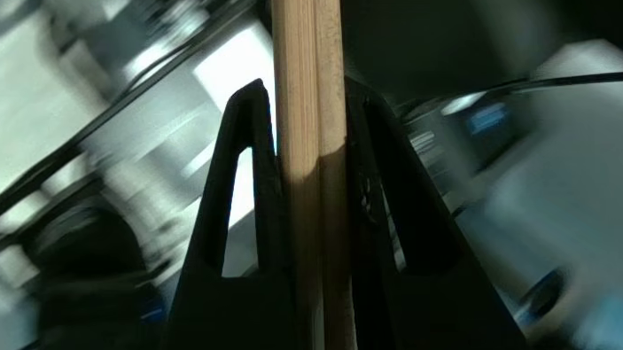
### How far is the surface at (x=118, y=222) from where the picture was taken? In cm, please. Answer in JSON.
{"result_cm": 44.0}

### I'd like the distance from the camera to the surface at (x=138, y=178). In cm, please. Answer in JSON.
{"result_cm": 44.6}

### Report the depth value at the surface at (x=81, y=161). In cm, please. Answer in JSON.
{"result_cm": 44.2}

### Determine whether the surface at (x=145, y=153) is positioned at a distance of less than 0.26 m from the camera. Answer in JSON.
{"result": false}

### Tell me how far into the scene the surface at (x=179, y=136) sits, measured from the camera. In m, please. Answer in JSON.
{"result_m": 0.446}

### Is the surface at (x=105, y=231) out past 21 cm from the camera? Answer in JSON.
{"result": true}

